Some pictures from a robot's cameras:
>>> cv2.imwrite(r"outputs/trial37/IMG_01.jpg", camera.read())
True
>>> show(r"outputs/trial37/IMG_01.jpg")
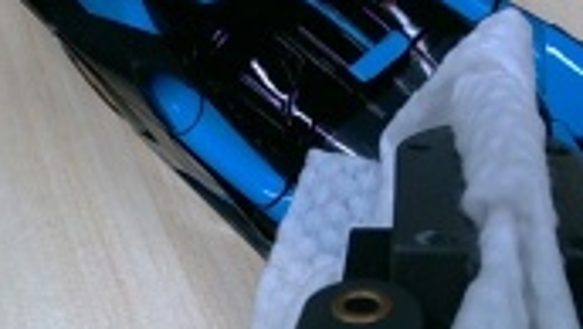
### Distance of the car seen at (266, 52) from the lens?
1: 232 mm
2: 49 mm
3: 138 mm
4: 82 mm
3

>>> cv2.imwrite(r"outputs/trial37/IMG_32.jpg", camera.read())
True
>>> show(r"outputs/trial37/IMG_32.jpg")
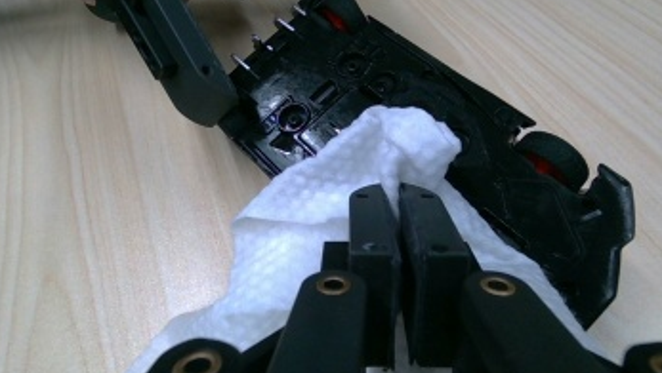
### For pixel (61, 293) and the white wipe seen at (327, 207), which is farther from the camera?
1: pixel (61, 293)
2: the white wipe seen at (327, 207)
1

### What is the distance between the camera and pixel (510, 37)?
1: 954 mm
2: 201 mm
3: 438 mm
2

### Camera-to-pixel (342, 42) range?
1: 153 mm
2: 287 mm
1

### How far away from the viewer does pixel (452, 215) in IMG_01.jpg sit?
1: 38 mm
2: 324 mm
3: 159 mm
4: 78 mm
4

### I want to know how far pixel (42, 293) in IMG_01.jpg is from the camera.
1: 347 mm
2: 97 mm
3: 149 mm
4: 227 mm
3

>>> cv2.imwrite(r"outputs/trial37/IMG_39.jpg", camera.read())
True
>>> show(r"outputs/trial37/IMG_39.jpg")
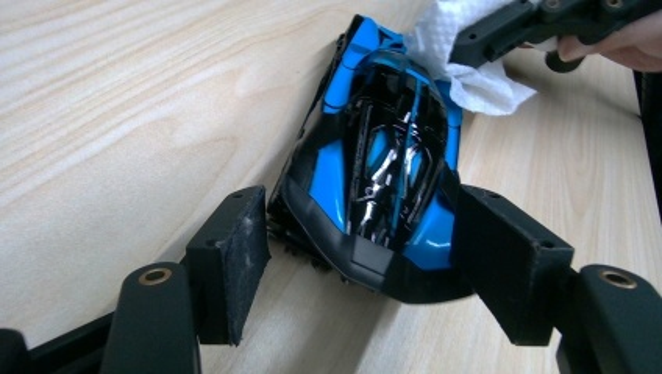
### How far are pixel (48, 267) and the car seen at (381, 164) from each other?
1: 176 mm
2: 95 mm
2

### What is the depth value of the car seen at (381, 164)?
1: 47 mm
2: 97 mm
2

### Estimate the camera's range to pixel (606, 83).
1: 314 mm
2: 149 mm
1

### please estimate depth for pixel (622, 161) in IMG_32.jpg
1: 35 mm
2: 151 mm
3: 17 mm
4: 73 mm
2

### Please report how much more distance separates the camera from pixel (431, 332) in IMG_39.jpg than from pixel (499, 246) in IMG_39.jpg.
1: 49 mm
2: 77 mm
1

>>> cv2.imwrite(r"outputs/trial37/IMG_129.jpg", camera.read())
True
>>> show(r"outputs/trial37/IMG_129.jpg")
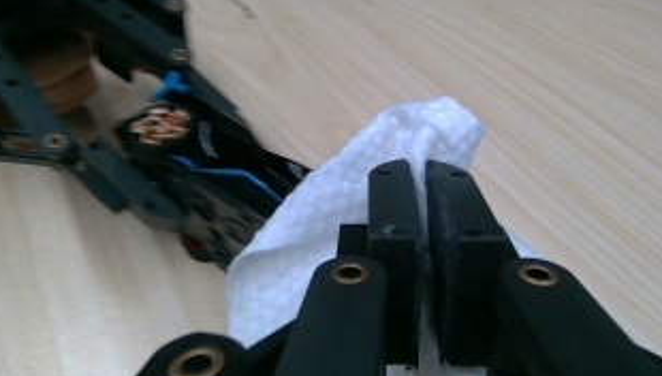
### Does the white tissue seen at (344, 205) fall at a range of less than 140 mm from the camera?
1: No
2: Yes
2

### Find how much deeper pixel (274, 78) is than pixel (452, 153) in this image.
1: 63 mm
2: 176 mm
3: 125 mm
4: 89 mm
2

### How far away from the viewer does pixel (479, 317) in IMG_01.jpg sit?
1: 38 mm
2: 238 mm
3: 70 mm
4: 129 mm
3

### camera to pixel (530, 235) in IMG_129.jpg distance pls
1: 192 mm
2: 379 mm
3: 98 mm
1

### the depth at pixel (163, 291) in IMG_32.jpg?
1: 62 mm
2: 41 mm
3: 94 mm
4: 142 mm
4

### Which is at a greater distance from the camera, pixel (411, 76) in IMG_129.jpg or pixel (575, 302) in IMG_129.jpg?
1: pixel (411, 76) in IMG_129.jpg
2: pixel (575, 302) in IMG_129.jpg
1

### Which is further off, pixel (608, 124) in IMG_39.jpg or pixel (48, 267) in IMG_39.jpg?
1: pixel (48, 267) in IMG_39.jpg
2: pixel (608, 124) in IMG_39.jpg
2

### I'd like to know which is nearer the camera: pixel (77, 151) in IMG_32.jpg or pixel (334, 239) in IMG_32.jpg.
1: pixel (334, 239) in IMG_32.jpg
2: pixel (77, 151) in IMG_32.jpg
1

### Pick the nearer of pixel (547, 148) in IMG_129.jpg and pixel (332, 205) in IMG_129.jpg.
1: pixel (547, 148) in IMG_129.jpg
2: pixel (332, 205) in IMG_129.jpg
2

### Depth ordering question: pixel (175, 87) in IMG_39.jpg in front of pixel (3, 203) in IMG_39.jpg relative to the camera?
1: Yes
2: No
2

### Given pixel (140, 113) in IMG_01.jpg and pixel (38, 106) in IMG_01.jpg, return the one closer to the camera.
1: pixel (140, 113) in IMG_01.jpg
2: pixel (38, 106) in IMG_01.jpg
1

